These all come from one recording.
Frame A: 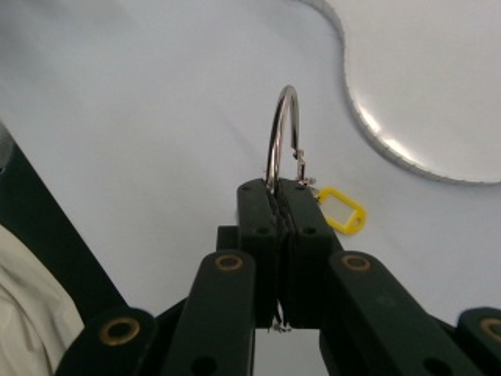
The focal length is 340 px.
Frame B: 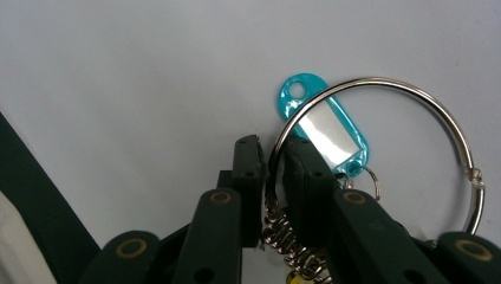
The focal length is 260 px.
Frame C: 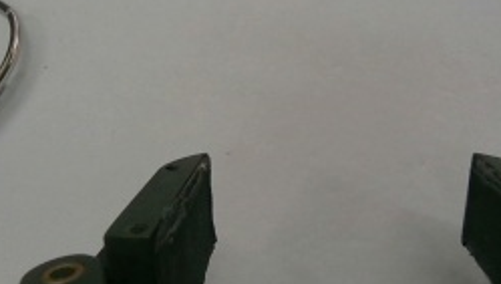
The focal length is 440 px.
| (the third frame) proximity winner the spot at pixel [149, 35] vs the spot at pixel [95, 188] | the spot at pixel [95, 188] |
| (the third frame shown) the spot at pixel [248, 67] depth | 6 in |
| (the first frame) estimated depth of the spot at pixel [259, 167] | 10 in |
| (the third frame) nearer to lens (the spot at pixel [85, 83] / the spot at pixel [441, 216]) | the spot at pixel [441, 216] |
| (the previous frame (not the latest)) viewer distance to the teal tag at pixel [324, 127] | 4 in |
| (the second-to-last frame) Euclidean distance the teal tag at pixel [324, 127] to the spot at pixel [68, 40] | 5 in |
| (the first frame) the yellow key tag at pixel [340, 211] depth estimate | 10 in |
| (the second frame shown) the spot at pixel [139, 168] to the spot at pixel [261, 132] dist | 2 in |
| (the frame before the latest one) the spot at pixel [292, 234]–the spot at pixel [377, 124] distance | 2 in |
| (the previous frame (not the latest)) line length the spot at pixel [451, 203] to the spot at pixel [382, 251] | 3 in |
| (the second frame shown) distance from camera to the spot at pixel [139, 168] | 4 in |
